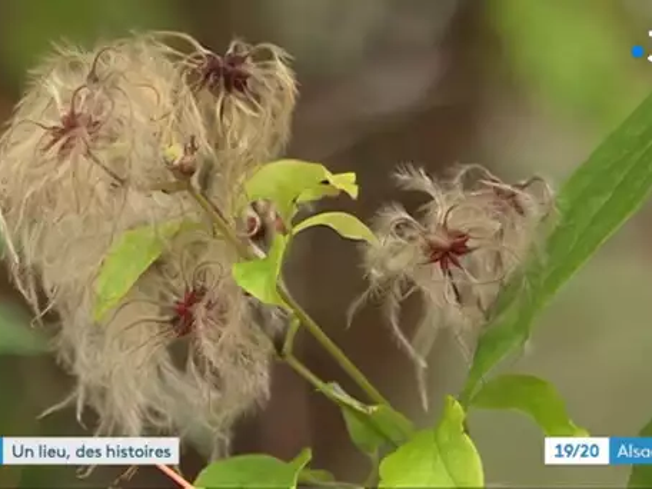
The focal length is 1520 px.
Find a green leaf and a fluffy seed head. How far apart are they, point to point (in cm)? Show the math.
Green leaf: pixel (588, 216), depth ≈ 24.3 cm
Fluffy seed head: pixel (451, 252), depth ≈ 25.1 cm
Difference across the image ≈ 2.2 cm
Depth difference = 25.1 − 24.3 = 0.8 cm
Straight-line distance = √(difference across the image² + depth difference²) = √(2.2² + 0.8²) = 2.3 cm
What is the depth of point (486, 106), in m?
0.273
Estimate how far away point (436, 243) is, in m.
0.252
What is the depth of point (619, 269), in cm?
27.9
